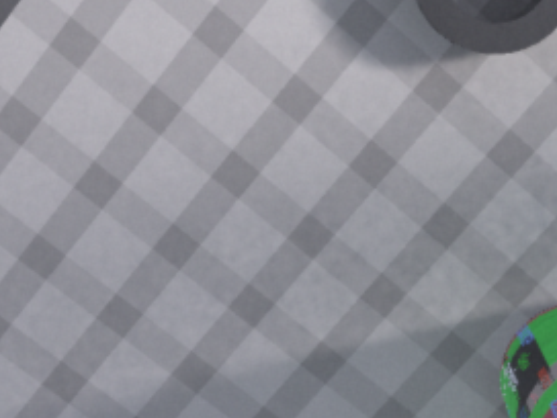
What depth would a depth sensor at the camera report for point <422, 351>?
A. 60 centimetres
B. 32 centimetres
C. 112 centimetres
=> B
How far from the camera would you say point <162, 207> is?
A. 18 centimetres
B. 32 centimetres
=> B
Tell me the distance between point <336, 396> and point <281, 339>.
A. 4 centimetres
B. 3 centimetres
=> B
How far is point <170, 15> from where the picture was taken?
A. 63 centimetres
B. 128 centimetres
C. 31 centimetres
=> C
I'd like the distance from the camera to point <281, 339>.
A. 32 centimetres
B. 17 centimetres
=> A
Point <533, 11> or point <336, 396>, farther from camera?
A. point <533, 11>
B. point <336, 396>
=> B
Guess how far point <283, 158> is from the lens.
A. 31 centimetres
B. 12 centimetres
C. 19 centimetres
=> A
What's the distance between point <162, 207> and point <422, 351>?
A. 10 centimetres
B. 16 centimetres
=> A
